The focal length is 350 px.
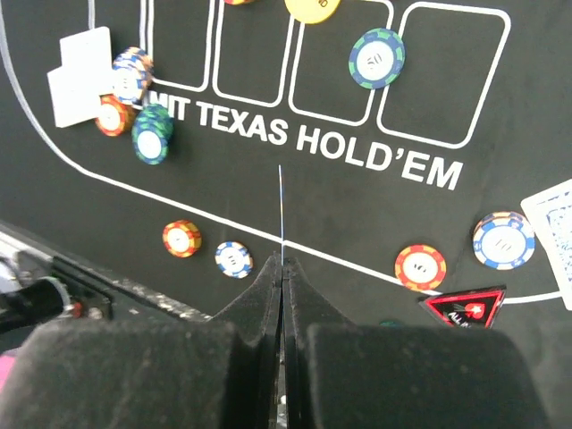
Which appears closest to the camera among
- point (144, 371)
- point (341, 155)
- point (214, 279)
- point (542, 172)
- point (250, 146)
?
point (144, 371)

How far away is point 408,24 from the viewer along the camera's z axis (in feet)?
0.837

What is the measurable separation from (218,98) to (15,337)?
398 millimetres

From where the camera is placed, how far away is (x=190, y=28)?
1.062 feet

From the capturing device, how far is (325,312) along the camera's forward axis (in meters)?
0.086

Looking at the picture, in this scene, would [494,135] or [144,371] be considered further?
[494,135]

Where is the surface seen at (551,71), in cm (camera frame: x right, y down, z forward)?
(17.7, -9.8, 23.1)

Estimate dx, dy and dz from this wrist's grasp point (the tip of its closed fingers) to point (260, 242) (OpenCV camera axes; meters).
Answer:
(-0.025, 0.006, 0.214)

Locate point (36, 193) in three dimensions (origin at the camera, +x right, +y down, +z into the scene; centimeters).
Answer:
(-35.3, -3.5, 48.9)

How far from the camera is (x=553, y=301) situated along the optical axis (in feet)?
0.891

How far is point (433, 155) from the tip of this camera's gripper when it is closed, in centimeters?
18.5

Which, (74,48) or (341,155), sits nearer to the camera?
(341,155)

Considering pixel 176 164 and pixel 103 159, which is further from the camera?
pixel 103 159

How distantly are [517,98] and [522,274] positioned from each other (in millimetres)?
135

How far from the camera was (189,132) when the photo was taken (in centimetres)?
35.9

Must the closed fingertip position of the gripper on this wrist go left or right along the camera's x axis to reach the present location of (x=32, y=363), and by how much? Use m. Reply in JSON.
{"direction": "left", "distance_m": 0.021}

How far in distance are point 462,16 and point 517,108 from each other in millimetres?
75

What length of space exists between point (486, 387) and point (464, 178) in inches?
10.77

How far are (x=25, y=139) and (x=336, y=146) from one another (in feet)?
1.402

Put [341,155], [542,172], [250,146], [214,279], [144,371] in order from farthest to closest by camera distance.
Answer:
[214,279] > [250,146] > [341,155] > [542,172] > [144,371]

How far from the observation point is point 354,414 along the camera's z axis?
2.9cm

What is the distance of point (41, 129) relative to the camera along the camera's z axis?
0.449m

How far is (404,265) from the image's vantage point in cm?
29.7

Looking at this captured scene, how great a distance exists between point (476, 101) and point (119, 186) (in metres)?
0.382

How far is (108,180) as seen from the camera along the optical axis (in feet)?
1.390

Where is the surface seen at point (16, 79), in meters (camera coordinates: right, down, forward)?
(-0.341, -0.174, 0.437)

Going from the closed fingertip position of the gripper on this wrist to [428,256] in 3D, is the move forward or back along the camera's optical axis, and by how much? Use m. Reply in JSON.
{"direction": "forward", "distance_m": 0.138}
